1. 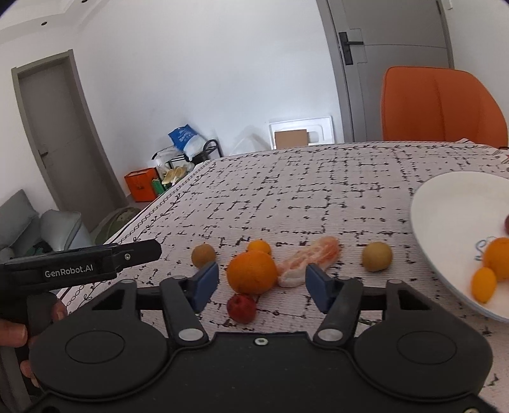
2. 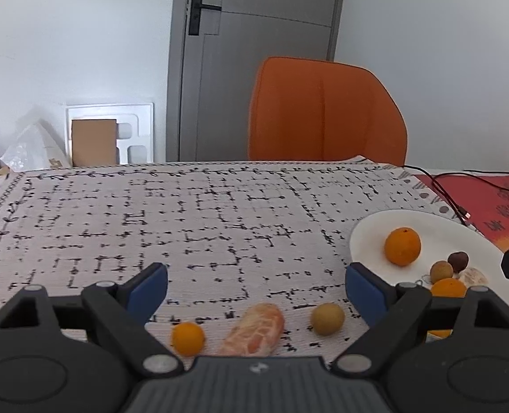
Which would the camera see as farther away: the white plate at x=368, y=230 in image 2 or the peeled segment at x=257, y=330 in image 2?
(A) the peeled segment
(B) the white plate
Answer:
B
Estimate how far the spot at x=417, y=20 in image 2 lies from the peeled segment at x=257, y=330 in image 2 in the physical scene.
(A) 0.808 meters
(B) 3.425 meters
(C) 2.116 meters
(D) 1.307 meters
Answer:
D
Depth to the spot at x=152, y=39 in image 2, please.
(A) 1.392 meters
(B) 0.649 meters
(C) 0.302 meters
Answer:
A
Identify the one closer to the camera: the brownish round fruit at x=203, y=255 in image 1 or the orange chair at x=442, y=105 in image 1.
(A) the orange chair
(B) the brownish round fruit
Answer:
B
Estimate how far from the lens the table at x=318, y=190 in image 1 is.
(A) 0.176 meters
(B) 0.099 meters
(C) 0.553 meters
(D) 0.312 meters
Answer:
D
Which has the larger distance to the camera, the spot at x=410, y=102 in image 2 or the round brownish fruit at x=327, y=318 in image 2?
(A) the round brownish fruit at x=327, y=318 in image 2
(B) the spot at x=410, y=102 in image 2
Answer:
B
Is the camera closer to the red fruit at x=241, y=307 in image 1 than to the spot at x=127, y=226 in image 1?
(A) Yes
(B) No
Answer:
A
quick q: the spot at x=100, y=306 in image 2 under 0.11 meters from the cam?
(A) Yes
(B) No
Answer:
A
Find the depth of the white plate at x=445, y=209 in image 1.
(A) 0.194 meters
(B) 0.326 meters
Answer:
A
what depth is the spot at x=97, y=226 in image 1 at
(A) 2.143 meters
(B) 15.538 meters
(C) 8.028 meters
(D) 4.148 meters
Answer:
A
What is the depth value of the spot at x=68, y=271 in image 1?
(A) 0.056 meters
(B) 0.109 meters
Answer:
B
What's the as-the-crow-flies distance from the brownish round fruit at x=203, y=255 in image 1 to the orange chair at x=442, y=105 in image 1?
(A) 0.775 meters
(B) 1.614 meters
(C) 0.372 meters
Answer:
A
